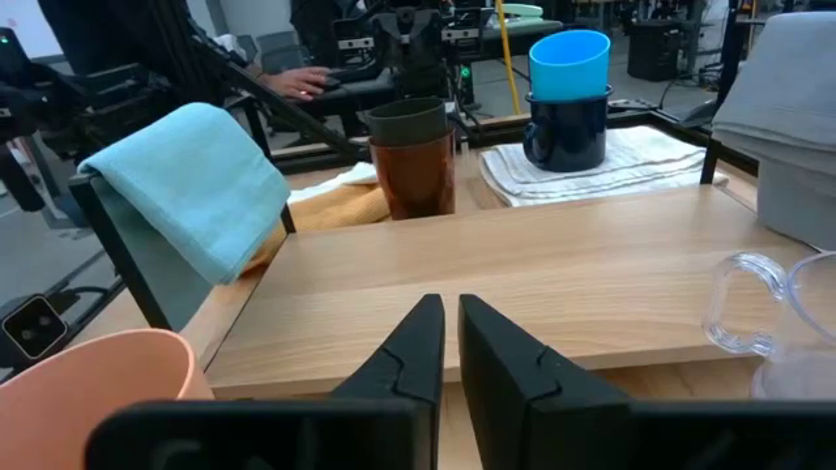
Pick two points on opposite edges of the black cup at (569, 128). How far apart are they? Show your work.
Physical size ≈ 9.5 cm
Edge pixels: (525, 128), (605, 128)
Apparent size = 605 - 525 = 80 px
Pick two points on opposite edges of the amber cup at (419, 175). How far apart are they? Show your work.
Physical size ≈ 7.6 cm
Edge pixels: (379, 179), (454, 172)
Apparent size = sqrt((454 - 379)^2 + (179 - 172)^2) = 75 px
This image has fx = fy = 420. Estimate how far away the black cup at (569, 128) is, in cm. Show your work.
Depth = focal length * physical size / apparent size = 420 * 9.5 / 80 = 49.9 cm
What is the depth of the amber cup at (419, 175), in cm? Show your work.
Depth = focal length * physical size / apparent size = 420 * 7.6 / 75 = 42.6 cm
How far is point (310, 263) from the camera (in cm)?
36.5
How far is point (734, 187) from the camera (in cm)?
46.5
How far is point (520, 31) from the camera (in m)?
1.060
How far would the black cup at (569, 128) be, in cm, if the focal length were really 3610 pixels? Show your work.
Depth = focal length * physical size / apparent size = 3610 * 9.5 / 80 = 428.7 cm
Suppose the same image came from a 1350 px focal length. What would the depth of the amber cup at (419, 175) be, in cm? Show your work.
Depth = focal length * physical size / apparent size = 1350 * 7.6 / 75 = 136.8 cm
